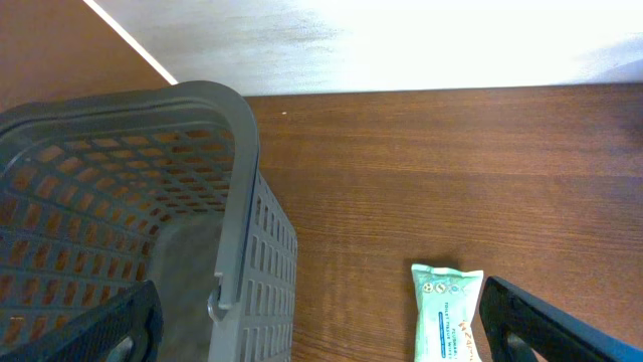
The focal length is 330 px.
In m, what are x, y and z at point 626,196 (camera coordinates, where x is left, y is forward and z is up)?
(-0.394, 0.419, -0.019)

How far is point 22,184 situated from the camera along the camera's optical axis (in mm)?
312

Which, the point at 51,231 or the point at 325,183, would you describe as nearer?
the point at 51,231

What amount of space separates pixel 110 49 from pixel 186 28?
0.136m

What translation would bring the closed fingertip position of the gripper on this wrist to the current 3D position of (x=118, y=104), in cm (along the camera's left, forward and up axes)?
(17.0, 17.4, 9.8)

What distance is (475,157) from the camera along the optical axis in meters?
0.485

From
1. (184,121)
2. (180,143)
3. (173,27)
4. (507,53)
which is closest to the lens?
(184,121)

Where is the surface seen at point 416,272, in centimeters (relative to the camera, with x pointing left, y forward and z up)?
(-12.3, 43.0, -11.9)

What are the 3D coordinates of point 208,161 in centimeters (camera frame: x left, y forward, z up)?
(12.8, 36.3, 2.3)

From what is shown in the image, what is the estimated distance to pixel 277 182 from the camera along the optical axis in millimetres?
544

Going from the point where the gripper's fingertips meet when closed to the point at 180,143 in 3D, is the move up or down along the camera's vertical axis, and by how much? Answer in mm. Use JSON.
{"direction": "up", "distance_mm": 70}

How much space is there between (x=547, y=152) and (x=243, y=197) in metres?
0.453

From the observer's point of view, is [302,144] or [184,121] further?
[302,144]

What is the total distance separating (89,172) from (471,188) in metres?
0.495

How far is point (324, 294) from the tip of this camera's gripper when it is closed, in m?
0.382

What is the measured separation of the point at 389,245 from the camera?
0.463m

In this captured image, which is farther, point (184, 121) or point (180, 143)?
point (180, 143)

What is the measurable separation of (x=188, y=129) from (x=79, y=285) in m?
0.256

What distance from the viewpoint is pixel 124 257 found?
17.84 inches

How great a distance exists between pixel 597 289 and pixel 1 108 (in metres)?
0.761

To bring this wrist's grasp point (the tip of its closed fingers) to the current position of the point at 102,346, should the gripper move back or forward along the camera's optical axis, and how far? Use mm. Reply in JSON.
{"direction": "back", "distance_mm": 25}

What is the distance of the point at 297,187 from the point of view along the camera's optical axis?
1.746 feet

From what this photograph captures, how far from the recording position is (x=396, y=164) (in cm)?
50.9

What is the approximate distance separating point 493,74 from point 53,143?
1.874 feet

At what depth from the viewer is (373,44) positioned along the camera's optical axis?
47.8cm

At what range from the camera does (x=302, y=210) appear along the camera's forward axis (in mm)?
514

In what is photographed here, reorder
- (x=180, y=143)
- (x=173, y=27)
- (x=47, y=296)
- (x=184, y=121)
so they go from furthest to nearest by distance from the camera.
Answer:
(x=173, y=27)
(x=47, y=296)
(x=180, y=143)
(x=184, y=121)
